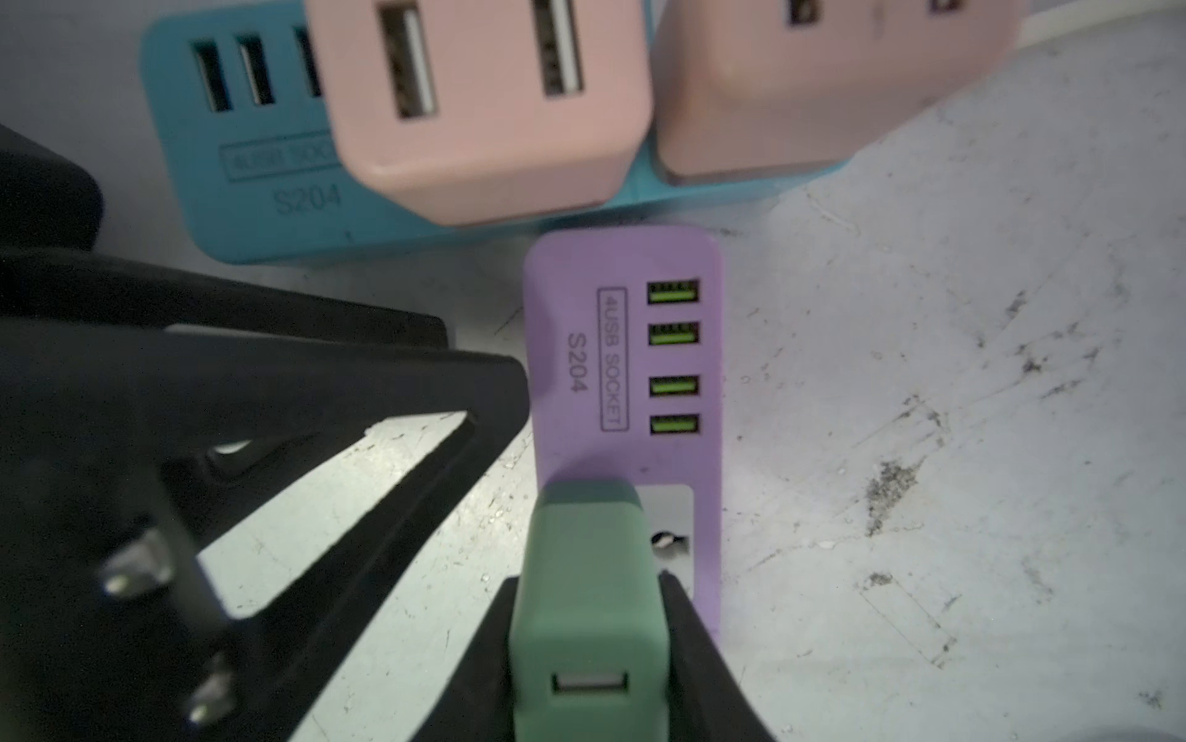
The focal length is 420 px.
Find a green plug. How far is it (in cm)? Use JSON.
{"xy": [590, 647], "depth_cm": 6.7}
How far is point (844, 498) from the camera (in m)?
0.149
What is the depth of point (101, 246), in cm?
12.3
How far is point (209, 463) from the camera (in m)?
0.098
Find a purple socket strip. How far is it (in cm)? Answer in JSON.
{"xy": [595, 362], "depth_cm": 10.3}
